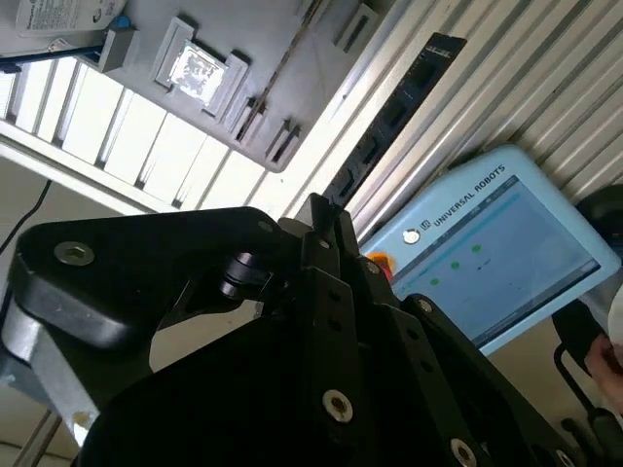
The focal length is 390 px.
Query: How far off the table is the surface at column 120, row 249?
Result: Approximately 286 millimetres
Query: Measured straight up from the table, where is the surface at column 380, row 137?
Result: Approximately 213 millimetres
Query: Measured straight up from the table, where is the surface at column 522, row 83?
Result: Approximately 0 millimetres
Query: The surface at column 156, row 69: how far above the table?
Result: Approximately 18 millimetres
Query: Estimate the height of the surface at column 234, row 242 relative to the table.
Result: Approximately 269 millimetres
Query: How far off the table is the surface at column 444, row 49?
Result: Approximately 209 millimetres
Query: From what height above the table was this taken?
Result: Approximately 352 millimetres
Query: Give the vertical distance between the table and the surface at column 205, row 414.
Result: Approximately 315 millimetres
